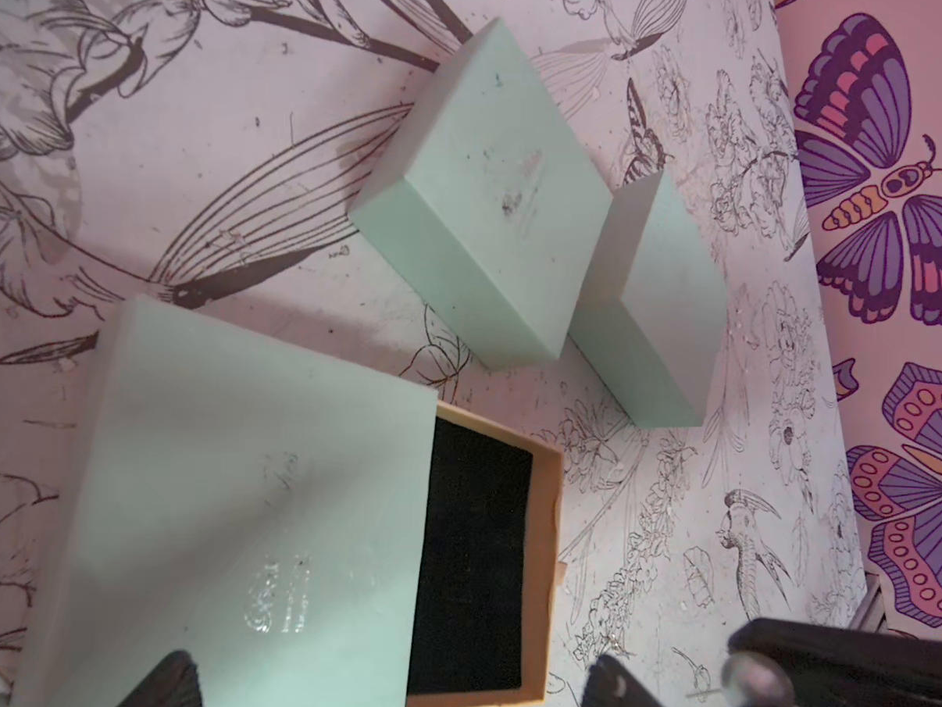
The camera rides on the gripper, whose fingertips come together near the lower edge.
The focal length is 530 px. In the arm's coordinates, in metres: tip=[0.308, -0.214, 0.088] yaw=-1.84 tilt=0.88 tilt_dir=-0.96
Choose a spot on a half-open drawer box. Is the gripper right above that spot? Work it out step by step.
Half-open drawer box: pixel (237, 544)
Going straight down, the gripper lands at: (287, 632)
Offset right in the picture ≈ -0.014 m
Offset up in the picture ≈ 0.020 m
Picture right, in the arm's axes = (cos(yaw), sin(yaw)) = (cos(-1.84), sin(-1.84)) = (-0.266, -0.964)
Picture up, in the arm's axes = (-sin(yaw), cos(yaw)) = (0.964, -0.266)
Move = offset right * picture right + offset up * picture up = -0.014 * (-0.266, -0.964) + 0.020 * (0.964, -0.266) = (0.023, 0.008) m
New position = tip + move = (0.308, -0.214) + (0.023, 0.008) = (0.331, -0.206) m
Distance to move = sqrt(0.023^2 + 0.008^2) = 0.024 m
Lined up (within 0.02 m)? 0.024 >= 0.02, so no
